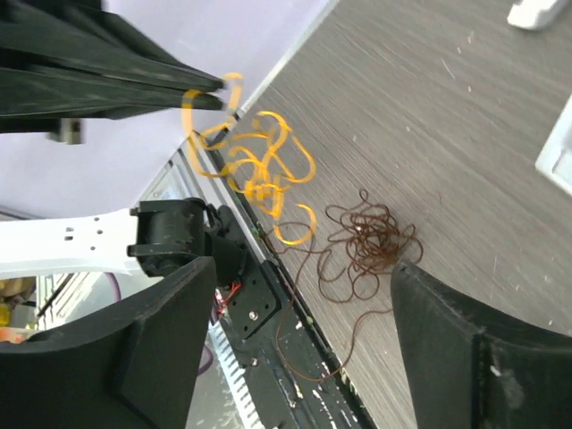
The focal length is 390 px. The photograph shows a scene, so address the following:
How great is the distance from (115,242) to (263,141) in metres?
0.267

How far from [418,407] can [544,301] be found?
239 mm

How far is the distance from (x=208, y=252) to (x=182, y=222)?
2.18 inches

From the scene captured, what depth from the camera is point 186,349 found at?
0.120m

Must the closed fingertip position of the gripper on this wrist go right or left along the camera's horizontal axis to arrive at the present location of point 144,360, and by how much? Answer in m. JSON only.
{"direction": "left", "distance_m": 0.038}

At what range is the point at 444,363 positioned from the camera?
0.302 ft

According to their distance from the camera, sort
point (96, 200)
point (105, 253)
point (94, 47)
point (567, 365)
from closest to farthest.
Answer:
point (567, 365) < point (94, 47) < point (105, 253) < point (96, 200)

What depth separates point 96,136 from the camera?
0.659m

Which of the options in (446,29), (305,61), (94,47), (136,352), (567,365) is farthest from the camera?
(305,61)

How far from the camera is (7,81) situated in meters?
0.149

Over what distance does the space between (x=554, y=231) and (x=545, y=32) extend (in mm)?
202

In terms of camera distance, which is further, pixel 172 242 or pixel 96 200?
pixel 96 200

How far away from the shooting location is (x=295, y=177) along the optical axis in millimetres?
517

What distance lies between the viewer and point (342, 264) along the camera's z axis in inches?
16.70

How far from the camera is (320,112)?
20.77 inches

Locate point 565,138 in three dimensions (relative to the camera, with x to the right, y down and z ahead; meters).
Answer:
(0.204, -0.055, 0.269)

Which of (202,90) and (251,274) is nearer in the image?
(202,90)

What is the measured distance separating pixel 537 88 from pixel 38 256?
51.2cm

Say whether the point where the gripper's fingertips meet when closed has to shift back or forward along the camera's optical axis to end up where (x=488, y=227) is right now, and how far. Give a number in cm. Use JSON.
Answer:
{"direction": "forward", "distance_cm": 18.7}

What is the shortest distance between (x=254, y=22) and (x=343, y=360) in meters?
0.547

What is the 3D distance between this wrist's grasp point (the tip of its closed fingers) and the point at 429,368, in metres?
0.061

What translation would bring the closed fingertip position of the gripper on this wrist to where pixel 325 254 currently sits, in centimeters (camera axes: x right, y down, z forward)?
(4.1, 2.6, 29.4)

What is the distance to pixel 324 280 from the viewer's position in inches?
16.92

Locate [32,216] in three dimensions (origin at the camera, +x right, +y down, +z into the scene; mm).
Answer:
(-441, 4, 696)

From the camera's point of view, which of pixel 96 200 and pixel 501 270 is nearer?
pixel 501 270

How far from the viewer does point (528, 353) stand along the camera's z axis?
5.7 cm

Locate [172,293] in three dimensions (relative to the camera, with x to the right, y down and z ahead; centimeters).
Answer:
(-3.1, 2.2, 10.8)
